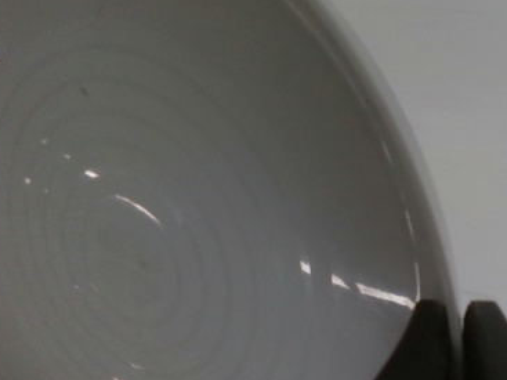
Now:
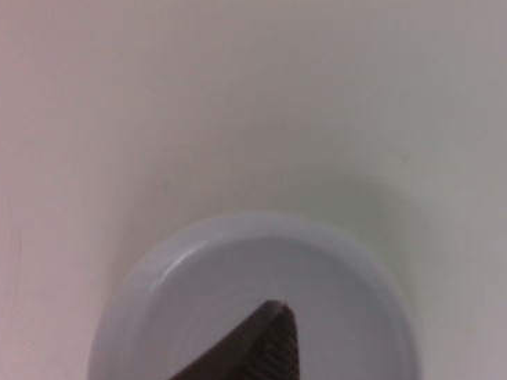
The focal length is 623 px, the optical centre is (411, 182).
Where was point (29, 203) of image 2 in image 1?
out of view
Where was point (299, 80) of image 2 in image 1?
out of view
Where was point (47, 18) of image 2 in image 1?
out of view
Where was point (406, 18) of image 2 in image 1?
out of view
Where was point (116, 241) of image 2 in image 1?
out of view
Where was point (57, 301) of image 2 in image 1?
out of view
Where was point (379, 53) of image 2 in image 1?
out of view
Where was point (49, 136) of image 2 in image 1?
out of view
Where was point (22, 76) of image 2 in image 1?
out of view
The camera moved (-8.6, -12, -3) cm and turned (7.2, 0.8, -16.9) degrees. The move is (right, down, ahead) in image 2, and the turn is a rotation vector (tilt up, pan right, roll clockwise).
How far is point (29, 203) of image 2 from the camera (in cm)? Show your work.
Same point in image 1: out of view, so can't triangulate
Estimated depth ~ 38.2 cm
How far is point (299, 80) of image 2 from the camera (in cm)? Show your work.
Same point in image 1: out of view, so can't triangulate
Estimated depth ~ 36.7 cm
